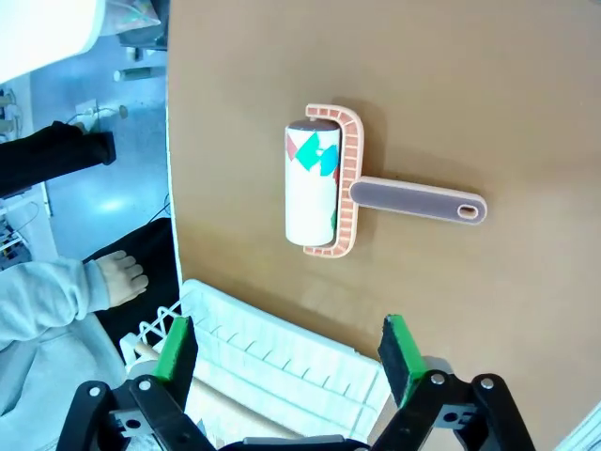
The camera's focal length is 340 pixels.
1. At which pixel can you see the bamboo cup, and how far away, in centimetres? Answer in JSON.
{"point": null, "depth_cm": null}
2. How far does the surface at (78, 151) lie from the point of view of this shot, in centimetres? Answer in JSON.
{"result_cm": 128.8}
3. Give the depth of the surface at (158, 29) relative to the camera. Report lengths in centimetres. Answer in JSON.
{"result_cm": 78.9}
